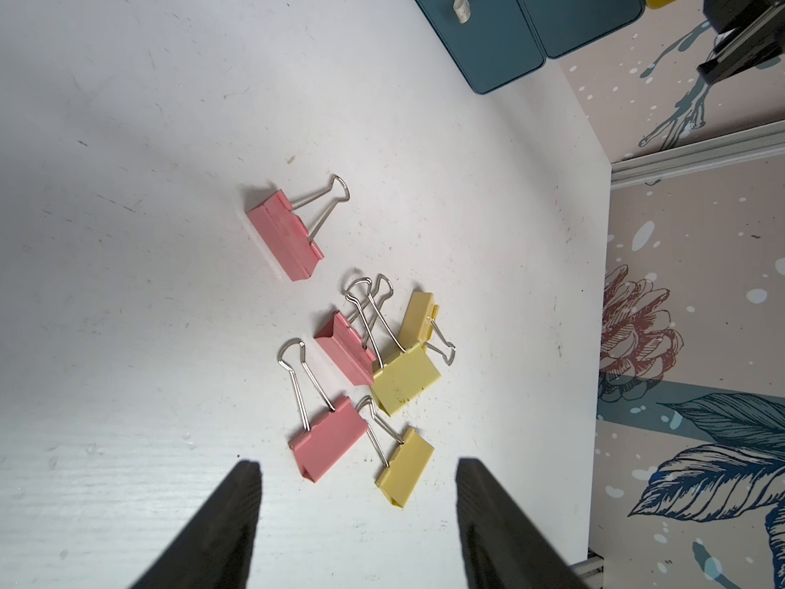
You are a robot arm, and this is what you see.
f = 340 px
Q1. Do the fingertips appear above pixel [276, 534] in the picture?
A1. Yes.

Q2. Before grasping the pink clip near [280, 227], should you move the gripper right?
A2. No.

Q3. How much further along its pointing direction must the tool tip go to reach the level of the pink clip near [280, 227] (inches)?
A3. About 5 inches.

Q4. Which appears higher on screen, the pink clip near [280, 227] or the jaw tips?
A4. The pink clip near [280, 227].

